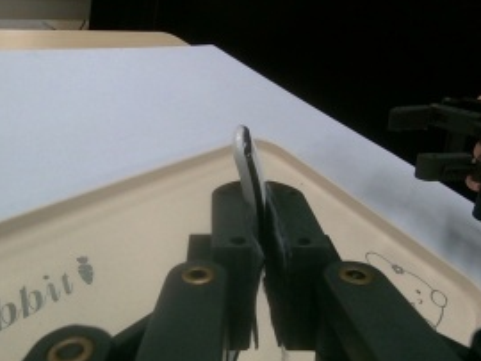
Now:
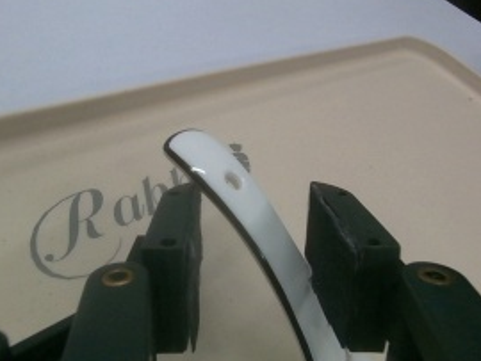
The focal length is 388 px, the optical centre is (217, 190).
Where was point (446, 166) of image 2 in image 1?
hidden
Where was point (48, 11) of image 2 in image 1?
out of view
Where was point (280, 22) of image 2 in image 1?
[140, 138]
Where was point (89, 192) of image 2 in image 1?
out of view
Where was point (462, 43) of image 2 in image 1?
[303, 134]
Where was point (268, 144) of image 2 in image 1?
[112, 253]
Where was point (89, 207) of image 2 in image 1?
out of view
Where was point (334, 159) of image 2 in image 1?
[171, 256]
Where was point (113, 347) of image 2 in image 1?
on the gripper
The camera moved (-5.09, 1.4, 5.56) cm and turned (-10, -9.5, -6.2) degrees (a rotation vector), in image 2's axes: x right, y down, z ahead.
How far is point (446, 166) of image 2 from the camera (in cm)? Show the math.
Same point in image 1: hidden, so can't triangulate
Depth ≈ 23.4 cm
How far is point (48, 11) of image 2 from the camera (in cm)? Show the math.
Same point in image 1: out of view, so can't triangulate
Depth ≈ 21.2 cm
